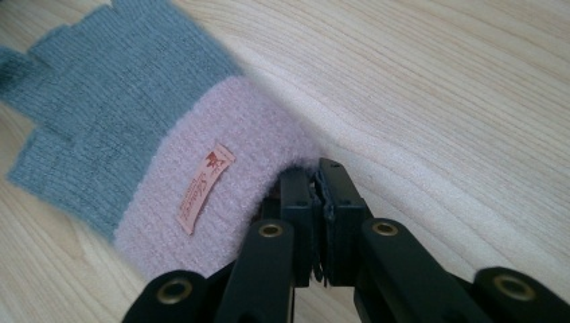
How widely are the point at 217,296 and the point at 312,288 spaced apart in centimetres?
7.2

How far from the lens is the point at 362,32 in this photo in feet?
0.52

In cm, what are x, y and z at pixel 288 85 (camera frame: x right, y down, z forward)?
(0.2, -4.1, 15.4)

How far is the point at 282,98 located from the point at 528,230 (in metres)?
0.12

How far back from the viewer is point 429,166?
0.14 m

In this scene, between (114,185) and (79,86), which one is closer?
(114,185)

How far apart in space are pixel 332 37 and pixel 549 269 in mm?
145

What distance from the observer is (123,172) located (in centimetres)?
12.1

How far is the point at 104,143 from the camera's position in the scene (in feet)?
0.42

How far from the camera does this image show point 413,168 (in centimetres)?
13.5

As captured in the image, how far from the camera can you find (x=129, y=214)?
0.11 meters

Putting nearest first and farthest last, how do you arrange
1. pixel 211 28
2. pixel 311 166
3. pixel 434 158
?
pixel 311 166 < pixel 434 158 < pixel 211 28

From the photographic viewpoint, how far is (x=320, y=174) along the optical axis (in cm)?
9.8

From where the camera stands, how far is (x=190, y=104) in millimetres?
136

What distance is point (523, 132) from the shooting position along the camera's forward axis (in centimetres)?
13.5

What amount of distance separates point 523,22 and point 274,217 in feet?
0.56

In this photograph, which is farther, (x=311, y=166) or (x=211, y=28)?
(x=211, y=28)

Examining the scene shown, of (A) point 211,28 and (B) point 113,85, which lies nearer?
(B) point 113,85

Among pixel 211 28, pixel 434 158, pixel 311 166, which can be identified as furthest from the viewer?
pixel 211 28

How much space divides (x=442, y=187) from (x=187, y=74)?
0.13 meters

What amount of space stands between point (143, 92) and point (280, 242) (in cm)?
11.5

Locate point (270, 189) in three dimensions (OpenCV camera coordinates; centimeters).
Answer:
(-0.4, 0.9, 9.7)

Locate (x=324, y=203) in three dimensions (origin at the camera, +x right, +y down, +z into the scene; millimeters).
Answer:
(12, 12, 86)
